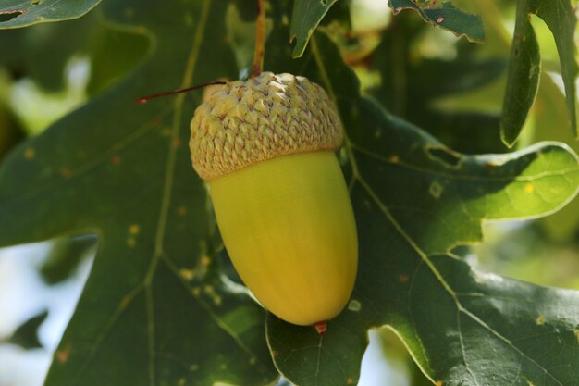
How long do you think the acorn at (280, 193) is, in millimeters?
~27 mm
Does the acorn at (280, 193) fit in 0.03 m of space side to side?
Yep
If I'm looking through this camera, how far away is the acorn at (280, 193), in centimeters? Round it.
~14 cm
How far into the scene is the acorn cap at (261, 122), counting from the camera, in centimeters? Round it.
~15 cm
